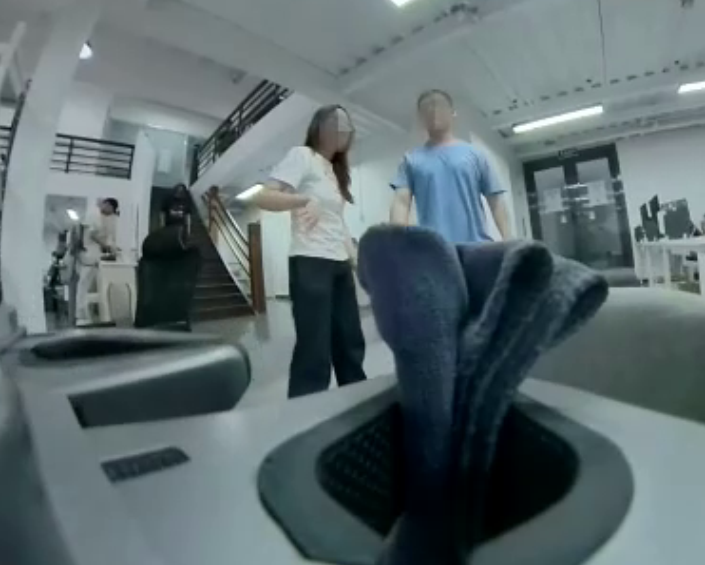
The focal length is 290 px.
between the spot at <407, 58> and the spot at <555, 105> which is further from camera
spot at <555, 105>
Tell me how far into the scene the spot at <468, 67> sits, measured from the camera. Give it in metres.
2.37
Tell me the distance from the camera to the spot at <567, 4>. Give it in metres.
1.23
